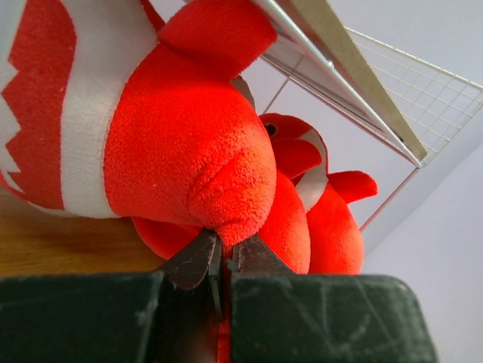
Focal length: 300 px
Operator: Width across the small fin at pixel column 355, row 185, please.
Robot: Probably around 3.5 cm.
